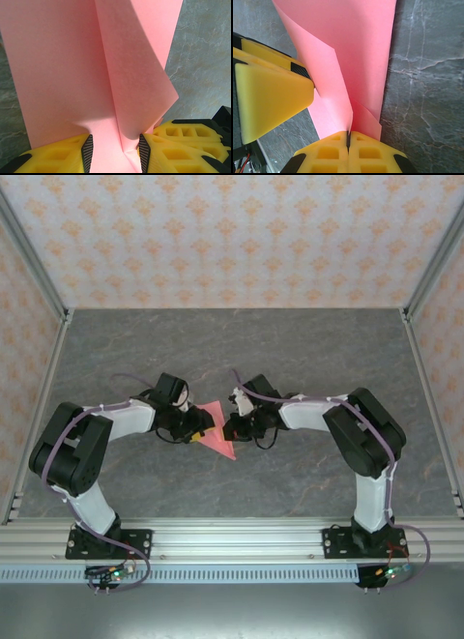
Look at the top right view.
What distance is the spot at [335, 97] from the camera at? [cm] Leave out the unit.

9.6

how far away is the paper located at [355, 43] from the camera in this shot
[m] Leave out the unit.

0.081

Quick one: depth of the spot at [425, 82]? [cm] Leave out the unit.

6.3

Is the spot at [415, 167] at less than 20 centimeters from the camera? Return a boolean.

True

